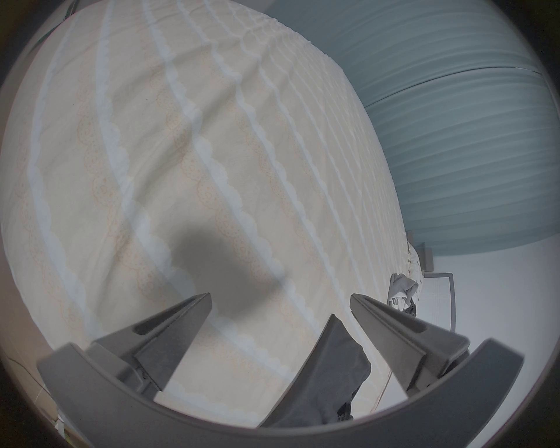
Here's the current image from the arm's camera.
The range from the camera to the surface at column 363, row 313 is 73 millimeters.
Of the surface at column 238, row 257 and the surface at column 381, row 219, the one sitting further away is the surface at column 381, row 219.
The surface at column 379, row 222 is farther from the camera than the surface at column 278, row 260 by 290 millimeters.
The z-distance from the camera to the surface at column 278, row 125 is 191 millimeters.
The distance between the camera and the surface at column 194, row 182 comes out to 117 millimeters.
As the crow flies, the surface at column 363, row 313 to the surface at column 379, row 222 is 483 millimeters.
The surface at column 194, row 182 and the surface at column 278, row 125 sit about 146 millimeters from each other.
